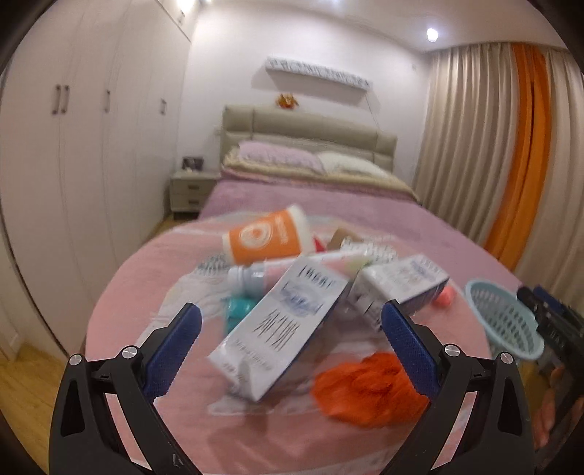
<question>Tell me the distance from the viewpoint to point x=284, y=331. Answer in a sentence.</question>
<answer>I'd say 174 millimeters.</answer>
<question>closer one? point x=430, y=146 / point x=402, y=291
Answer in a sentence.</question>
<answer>Point x=402, y=291 is the nearer one.</answer>
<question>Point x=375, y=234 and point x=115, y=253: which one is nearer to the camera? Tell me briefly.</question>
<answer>Should be point x=375, y=234.</answer>
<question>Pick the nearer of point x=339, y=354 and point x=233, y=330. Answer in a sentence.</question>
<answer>The closer one is point x=233, y=330.</answer>
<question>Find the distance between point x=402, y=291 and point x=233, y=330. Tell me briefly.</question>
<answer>Around 160 millimeters, point to point.</answer>
